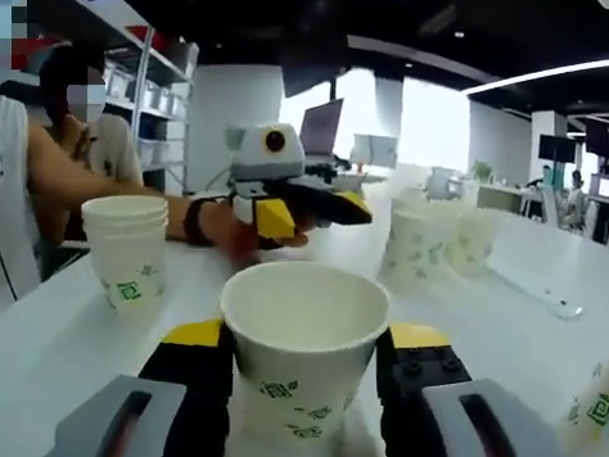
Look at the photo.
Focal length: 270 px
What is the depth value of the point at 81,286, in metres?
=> 0.206 m
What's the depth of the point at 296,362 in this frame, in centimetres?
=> 8.2 cm
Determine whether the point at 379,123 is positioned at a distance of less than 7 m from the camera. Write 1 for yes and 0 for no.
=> 1
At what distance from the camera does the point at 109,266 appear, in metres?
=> 0.154 m
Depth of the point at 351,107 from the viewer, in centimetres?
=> 418.2 cm
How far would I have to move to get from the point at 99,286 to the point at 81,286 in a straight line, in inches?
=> 0.9 in
